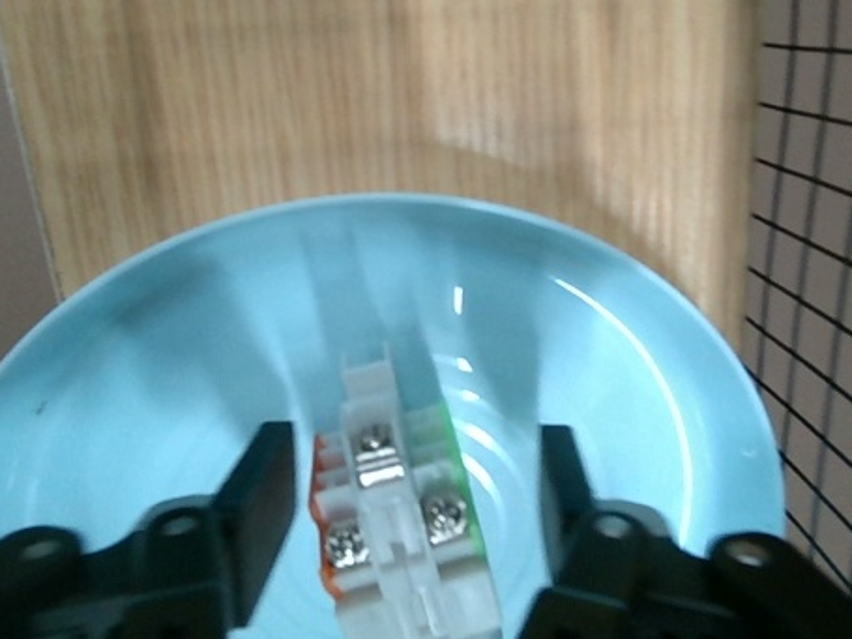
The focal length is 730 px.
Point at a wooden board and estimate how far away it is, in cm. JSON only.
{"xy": [527, 36], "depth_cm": 14.7}
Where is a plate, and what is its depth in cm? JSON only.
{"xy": [124, 409], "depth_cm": 15.0}
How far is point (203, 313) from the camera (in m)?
0.15
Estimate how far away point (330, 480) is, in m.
0.14
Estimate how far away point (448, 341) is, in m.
0.16
